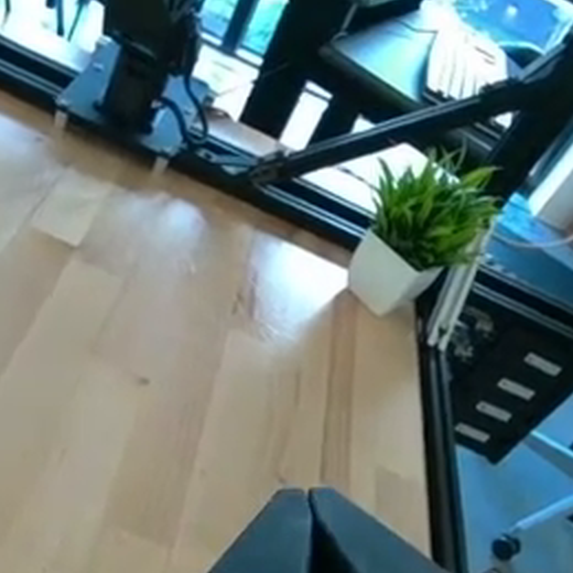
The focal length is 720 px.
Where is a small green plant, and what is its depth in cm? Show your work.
Pixel: (437, 210)
Opposite edges: (376, 219), (496, 202)
Size in pixels = sqrt((496 - 376)^2 + (219 - 202)^2) = 121 px
Physical size: about 10.7 cm
Distance = focal length * physical size / size in pixels = 720 * 10.7 / 121 = 63.7 cm
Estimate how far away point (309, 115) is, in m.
1.118
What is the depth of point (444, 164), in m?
0.642
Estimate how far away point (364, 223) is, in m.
0.808
